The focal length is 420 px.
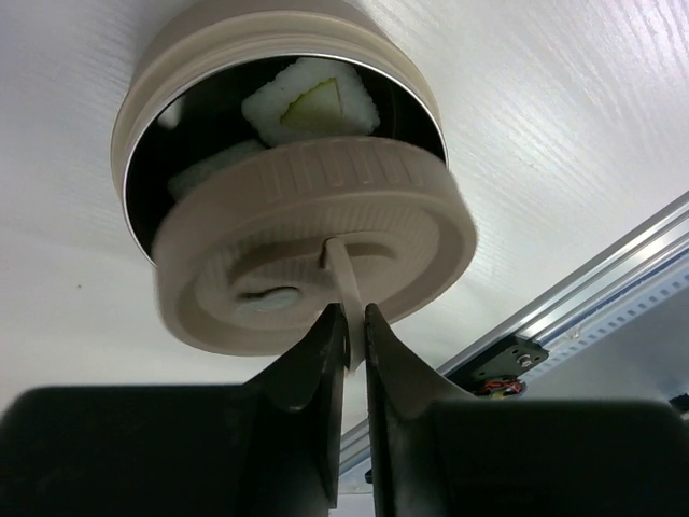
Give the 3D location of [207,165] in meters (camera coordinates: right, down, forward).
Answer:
(-0.053, -0.035, 0.155)

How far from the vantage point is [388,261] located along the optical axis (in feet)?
0.527

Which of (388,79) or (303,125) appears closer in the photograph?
(388,79)

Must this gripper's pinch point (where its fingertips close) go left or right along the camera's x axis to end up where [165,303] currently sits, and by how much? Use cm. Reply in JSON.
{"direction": "left", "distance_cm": 5.8}

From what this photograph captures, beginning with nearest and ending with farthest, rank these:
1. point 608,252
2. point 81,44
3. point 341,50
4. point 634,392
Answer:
1. point 341,50
2. point 81,44
3. point 608,252
4. point 634,392

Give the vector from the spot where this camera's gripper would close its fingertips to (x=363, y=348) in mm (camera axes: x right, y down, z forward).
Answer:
(3, 8, -22)

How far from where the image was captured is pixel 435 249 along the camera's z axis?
0.536ft

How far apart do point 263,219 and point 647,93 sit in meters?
0.215

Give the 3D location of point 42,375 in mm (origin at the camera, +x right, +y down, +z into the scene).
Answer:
(-196, 74, 265)

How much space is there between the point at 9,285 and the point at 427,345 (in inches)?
11.35

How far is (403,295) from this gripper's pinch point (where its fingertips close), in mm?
44

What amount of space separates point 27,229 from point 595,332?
18.13 inches

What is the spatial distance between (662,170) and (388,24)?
213mm

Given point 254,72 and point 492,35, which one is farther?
point 492,35

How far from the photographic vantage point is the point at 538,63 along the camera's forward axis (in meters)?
0.185

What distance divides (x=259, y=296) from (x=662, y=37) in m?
0.213

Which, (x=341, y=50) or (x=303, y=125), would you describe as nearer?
(x=341, y=50)

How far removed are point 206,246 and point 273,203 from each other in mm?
22

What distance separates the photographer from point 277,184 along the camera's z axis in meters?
0.114

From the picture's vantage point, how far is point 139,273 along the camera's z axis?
0.727 ft

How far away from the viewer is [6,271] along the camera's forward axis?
0.201 metres

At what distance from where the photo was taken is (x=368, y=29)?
127 millimetres

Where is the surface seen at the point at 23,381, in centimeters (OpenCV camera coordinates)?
(-21.0, 7.9, 26.7)

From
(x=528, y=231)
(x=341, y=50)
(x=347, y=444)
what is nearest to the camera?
(x=341, y=50)

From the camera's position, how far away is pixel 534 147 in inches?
8.70

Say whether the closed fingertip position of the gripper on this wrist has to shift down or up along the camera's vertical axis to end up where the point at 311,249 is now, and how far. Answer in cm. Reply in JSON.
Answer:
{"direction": "up", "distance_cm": 2.2}

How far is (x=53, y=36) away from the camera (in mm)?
136
